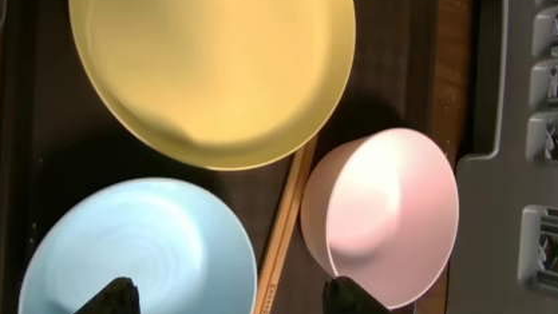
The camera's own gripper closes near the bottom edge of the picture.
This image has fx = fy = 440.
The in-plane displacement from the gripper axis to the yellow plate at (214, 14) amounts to 0.9 centimetres to the left and 2.7 centimetres up.
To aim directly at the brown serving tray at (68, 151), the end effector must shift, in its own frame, down.
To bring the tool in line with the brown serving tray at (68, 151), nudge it left.
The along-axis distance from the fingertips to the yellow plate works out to 21.1 centimetres.
